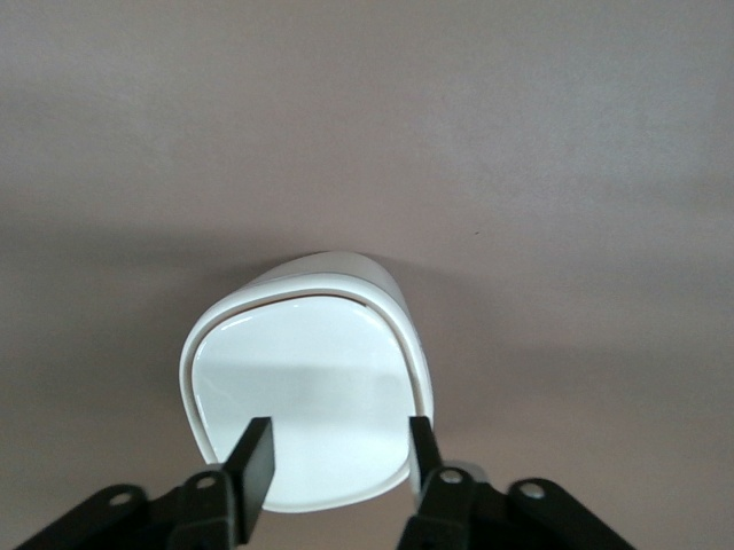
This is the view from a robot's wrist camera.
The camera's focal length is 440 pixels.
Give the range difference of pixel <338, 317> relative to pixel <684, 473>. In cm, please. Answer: -16.3 cm.
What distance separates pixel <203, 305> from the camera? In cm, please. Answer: 35.7 cm.
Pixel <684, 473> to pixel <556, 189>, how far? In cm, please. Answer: 27.3 cm.
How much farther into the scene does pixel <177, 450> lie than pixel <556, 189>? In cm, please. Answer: 5.6 cm.
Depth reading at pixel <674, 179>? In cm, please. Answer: 32.7 cm.
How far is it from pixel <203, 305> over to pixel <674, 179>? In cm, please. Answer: 37.6 cm.
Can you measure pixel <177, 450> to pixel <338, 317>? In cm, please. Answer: 26.7 cm.
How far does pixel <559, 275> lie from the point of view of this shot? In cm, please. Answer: 34.4 cm.
